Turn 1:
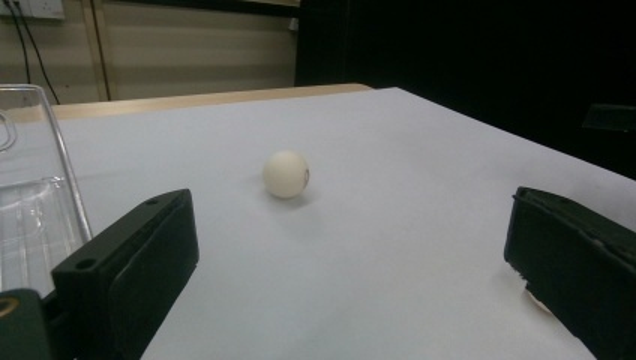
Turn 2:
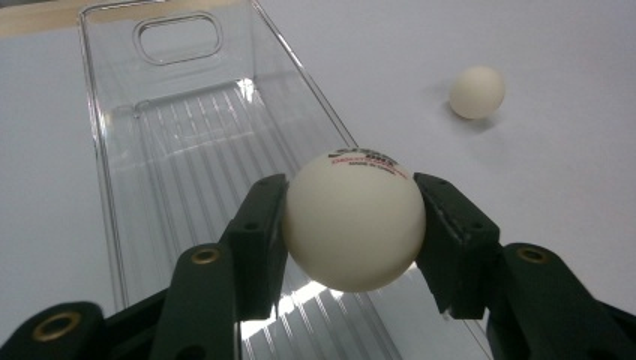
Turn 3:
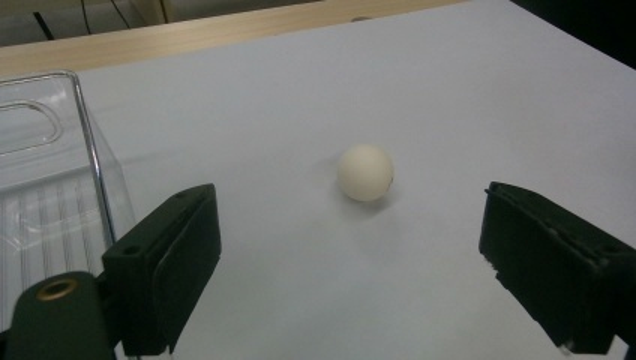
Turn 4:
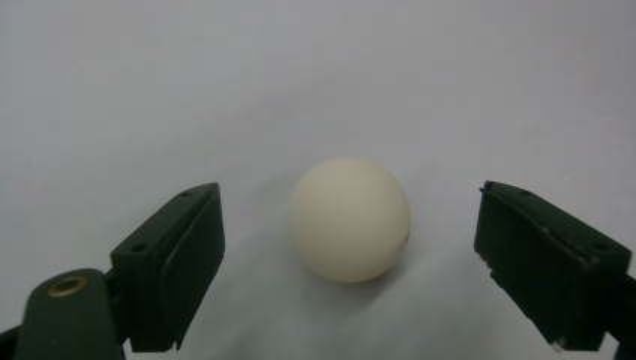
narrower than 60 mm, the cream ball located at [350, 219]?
yes
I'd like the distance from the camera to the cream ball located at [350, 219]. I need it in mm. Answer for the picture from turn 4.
91
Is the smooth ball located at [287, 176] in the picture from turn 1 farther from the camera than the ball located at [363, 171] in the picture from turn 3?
yes
